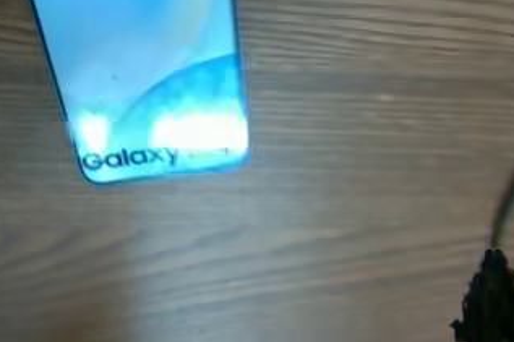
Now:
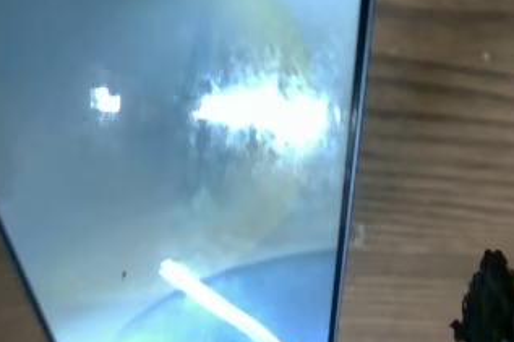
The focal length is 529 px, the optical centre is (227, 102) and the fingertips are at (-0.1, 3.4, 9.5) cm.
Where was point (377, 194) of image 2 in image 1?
[257, 25]
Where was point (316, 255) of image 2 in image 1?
[223, 59]
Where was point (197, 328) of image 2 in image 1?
[159, 126]
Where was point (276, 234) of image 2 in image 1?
[198, 43]
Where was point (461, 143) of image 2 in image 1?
out of view
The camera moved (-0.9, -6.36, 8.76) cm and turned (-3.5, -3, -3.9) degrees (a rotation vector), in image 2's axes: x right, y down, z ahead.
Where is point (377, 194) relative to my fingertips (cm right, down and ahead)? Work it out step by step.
Match in image 1: (257, 25)
Lens distortion: small
Corrected for the turn = (257, 25) rotated by (3.5, 3, 3.9) degrees = (292, -6)
Parallax in y = -6 - 194 = -200 px
Pixels from centre = -6 - 102 = -108 px
Depth = (focal length · move down - pixels from centre · move ahead) / parallax = (529 · (-6.36) - (-108) · 8.76) / (-200) = (-3364.44 - (-946.08)) / (-200) = -2418.36 / (-200) = 12.1 cm
Right of the camera = (x - centre x) · depth / focal length = (377 - 227) · 12.1 / 529 = 3.4 cm
Down from the camera = (y - centre y) · depth / focal length = (194 - 102) · 12.1 / 529 = 2.1 cm
Offset = (right, down, depth) - fingertips = (3.4, 2.1, 12.1) - (-0.1, 3.4, 9.5) = (3.5, -1.3, 2.6) cm
Between the fingers? no
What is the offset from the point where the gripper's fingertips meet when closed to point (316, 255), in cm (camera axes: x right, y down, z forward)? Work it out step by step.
Match in image 1: (223, 59)
Lens distortion: small
Corrected for the turn = (223, 59) rotated by (3.5, 3, 3.9) degrees = (255, 27)
Parallax in y = 27 - 255 = -228 px
Pixels from centre = 27 - 102 = -75 px
Depth = (focal length · move down - pixels from centre · move ahead) / parallax = (529 · (-6.36) - (-75) · 8.76) / (-228) = (-3364.44 - (-657)) / (-228) = -2707.44 / (-228) = 11.9 cm
Right of the camera = (x - centre x) · depth / focal length = (316 - 227) · 11.9 / 529 = 2.0 cm
Down from the camera = (y - centre y) · depth / focal length = (255 - 102) · 11.9 / 529 = 3.4 cm
Offset = (right, down, depth) - fingertips = (2.0, 3.4, 11.9) - (-0.1, 3.4, 9.5) = (2.1, 0.0, 2.4) cm
Between the fingers? no
